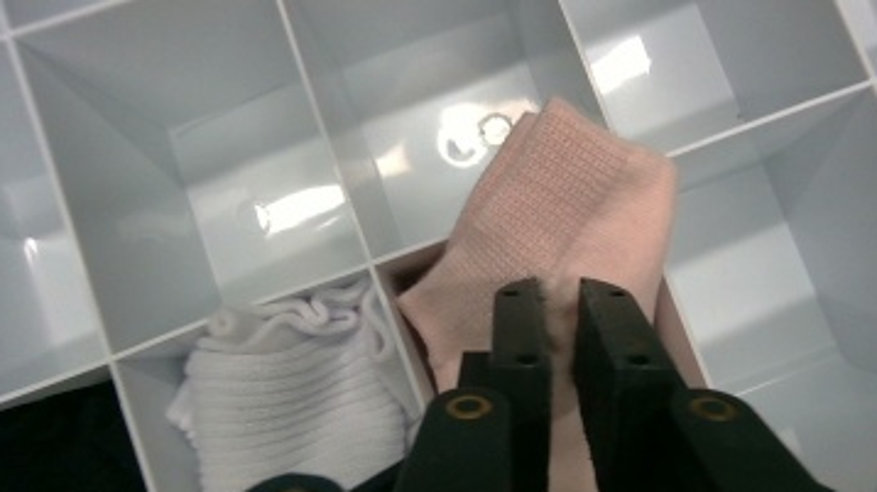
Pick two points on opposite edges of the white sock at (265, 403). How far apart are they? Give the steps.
Real size ≈ 5.5 cm
Opposite edges: (178, 429), (400, 365)
Size in the image = √((400 - 178)² + (429 - 365)²) = 231 px
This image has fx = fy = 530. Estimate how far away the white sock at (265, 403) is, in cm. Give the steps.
Depth = focal length × real size / size in the image = 530 × 5.5 / 231 = 12.6 cm
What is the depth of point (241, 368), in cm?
11.6
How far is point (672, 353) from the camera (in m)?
0.122
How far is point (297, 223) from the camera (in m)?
0.173
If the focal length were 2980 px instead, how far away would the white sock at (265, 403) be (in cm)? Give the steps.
Depth = focal length × real size / size in the image = 2980 × 5.5 / 231 = 71.0 cm
